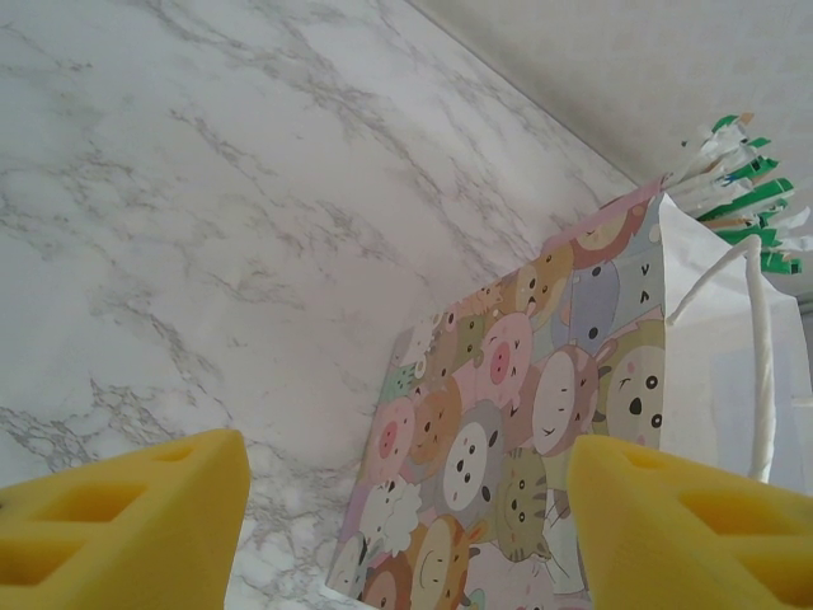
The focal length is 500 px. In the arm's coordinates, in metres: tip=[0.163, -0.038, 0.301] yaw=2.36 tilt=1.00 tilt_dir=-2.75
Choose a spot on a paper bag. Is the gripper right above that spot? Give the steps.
Paper bag: pixel (508, 433)
Where the gripper would land: (181, 485)
Error right in the picture ~ 0.134 m
Error up in the picture ~ 0.028 m
Picture right, in the arm's axes = (cos(yaw), sin(yaw)) = (cos(2.36), sin(2.36)) = (-0.710, 0.704)
Picture up, in the arm's axes = (-sin(yaw), cos(yaw)) = (-0.704, -0.710)
Move = error right * picture right + error up * picture up = 0.134 * (-0.710, 0.704) + 0.028 * (-0.704, -0.710) = (-0.115, 0.074) m
Goal = tip + move = (0.163, -0.038) + (-0.115, 0.074) = (0.048, 0.036) m
Distance to move = sqrt((-0.115)**2 + 0.074**2) = 0.137 m
Lined up (within 0.02 m)? 0.137 >= 0.02, so no
